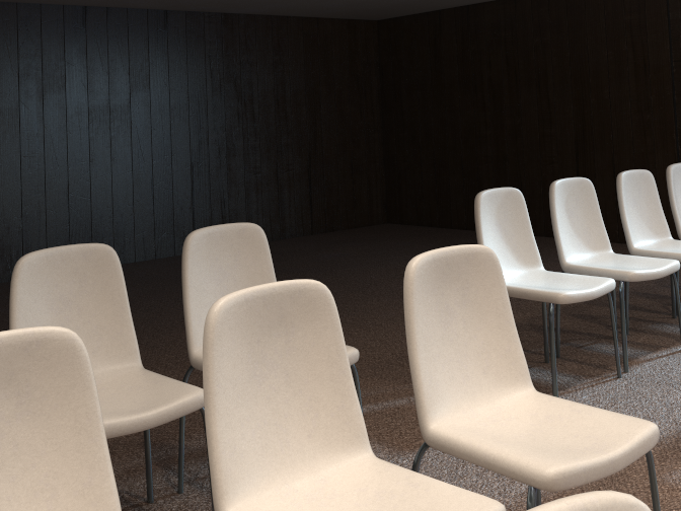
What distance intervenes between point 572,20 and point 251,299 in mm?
7104

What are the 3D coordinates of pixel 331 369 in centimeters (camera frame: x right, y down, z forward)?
(-2, 27, 225)

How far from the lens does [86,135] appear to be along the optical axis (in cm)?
835

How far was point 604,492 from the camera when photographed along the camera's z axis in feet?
3.11

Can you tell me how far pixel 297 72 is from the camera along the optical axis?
9804 millimetres

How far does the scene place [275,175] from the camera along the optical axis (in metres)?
9.75

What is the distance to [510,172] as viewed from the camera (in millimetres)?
9263

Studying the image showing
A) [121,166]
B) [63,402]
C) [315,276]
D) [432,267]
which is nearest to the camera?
[63,402]

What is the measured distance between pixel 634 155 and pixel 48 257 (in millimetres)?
6332

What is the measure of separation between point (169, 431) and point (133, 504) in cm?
71

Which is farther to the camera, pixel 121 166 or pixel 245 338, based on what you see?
pixel 121 166

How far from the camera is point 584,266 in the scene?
15.1 feet

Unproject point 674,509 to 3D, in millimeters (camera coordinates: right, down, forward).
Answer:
(1055, 782, 3007)

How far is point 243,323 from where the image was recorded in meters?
2.11

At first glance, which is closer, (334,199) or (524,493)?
(524,493)

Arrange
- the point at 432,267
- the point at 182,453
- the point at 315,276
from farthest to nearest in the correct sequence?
the point at 315,276, the point at 182,453, the point at 432,267

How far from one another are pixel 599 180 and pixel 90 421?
23.8 ft

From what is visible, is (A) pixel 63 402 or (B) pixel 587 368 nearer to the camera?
(A) pixel 63 402

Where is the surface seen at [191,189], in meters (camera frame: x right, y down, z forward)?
(-1.52, -0.67, 9.11)

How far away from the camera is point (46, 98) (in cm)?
806

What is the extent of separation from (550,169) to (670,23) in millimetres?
1918

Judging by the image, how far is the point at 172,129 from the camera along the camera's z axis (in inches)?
351

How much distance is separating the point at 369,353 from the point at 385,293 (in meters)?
1.63
